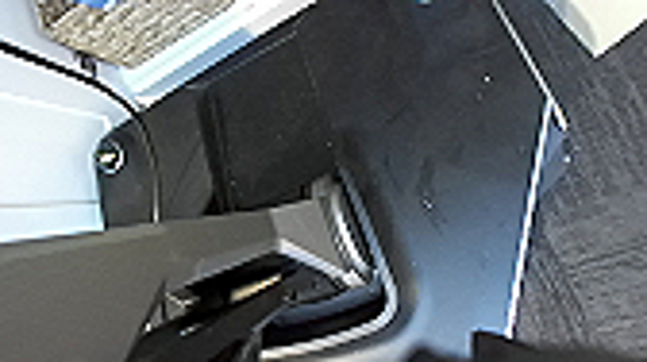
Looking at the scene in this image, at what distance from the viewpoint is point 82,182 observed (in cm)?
59.9

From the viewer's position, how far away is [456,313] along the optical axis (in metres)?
0.361

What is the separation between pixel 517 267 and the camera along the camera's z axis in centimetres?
34.3

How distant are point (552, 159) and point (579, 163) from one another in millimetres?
283

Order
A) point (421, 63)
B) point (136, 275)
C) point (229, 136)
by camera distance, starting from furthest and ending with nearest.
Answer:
point (229, 136) → point (421, 63) → point (136, 275)

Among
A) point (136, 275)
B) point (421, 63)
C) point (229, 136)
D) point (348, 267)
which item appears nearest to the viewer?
point (136, 275)

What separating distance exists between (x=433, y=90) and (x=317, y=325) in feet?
1.071

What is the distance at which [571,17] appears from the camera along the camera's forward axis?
51.3 cm

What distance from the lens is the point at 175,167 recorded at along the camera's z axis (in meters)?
0.523

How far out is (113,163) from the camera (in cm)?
55.7

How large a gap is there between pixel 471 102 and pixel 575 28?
0.307 m

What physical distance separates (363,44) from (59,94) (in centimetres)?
57.7

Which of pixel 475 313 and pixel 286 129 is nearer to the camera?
pixel 475 313

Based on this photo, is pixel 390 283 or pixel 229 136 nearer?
pixel 390 283

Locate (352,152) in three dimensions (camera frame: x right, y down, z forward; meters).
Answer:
(0.048, -0.040, 0.422)

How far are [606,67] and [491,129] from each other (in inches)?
15.33

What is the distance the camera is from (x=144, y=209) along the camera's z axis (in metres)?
0.534

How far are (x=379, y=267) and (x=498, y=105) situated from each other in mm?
223

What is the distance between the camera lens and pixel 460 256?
0.367 meters

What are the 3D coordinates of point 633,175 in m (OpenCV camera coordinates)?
(0.532, -0.015, 0.554)

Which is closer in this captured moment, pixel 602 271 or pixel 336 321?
pixel 336 321

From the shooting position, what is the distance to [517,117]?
362 mm

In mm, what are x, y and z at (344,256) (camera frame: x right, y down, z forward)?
(30, 70, 328)
